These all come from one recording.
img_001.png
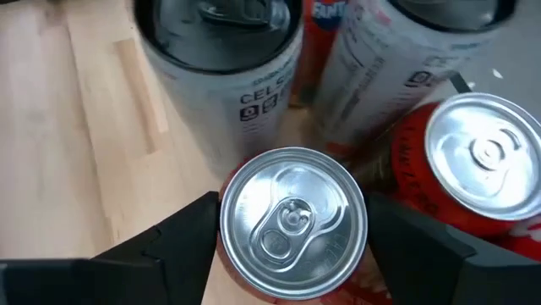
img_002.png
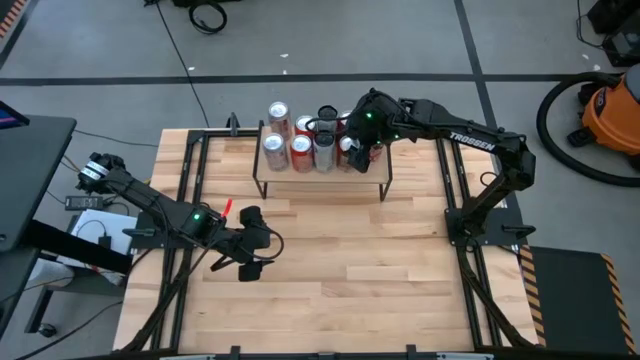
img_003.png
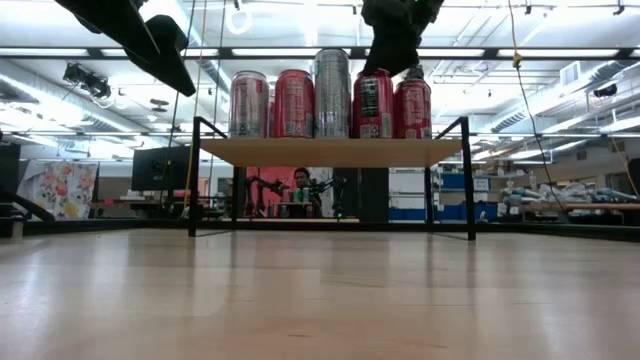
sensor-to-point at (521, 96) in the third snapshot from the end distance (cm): 46.6
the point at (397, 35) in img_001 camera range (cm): 9.5
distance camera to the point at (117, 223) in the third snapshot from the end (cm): 35.5
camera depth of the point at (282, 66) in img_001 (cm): 8.7
